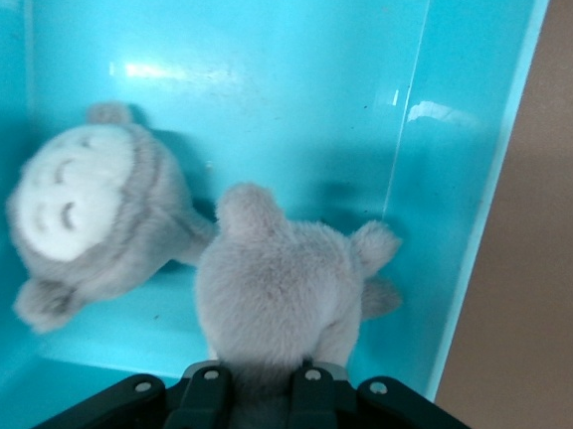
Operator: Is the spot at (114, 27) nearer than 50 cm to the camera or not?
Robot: Yep.
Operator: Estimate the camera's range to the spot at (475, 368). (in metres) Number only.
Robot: 0.26
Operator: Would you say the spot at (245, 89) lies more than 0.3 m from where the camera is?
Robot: Nope.
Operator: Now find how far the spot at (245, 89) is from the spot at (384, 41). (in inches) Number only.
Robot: 3
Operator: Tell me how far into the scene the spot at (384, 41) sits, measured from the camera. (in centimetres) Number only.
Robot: 21
